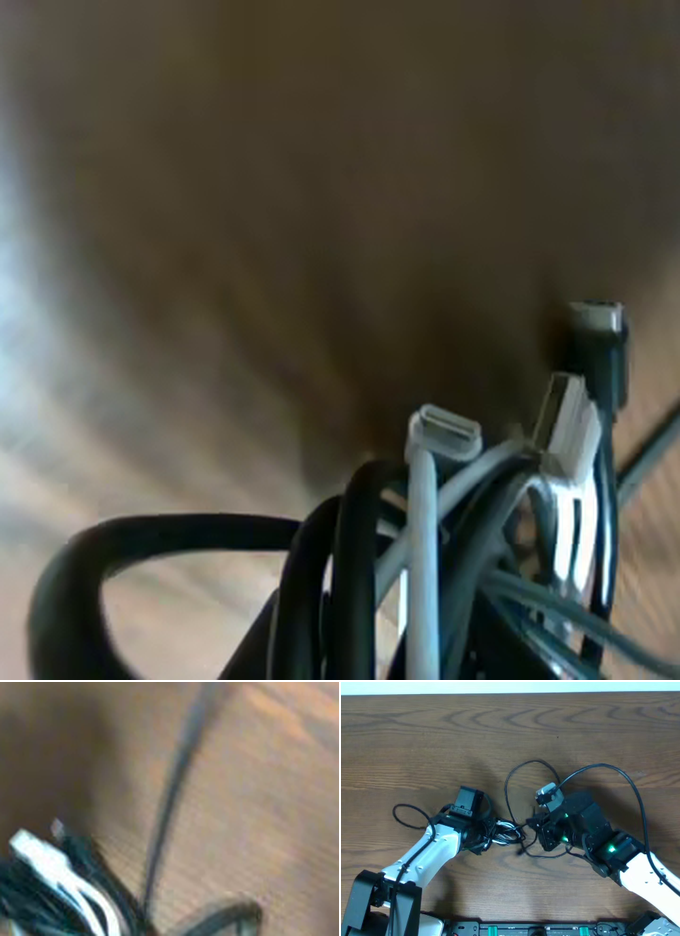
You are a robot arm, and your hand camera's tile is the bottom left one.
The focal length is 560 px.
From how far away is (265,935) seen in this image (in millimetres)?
243

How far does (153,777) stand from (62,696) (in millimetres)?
75

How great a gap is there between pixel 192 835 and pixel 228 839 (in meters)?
0.02

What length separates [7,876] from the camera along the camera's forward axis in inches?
9.89

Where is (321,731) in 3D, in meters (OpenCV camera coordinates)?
(0.065, -0.034, 0.277)

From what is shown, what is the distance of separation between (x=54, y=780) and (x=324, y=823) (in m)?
0.13

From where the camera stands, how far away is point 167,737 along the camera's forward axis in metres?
0.29

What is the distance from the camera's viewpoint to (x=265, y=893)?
0.25 metres

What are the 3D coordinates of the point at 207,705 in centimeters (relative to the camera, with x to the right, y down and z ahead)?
(1.6, -5.0, 29.3)

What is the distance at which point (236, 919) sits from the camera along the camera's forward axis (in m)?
0.25

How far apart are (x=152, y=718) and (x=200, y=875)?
8.7cm

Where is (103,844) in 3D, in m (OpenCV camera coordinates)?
(-0.032, 0.017, 0.270)

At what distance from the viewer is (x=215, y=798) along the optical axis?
27.1cm

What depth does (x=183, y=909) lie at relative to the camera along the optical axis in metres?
0.25

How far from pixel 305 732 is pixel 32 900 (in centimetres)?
14.5

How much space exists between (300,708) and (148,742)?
70mm

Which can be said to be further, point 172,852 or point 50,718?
point 50,718

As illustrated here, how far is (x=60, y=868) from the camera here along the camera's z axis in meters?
0.25

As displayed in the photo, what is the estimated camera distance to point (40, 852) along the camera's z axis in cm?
25.6
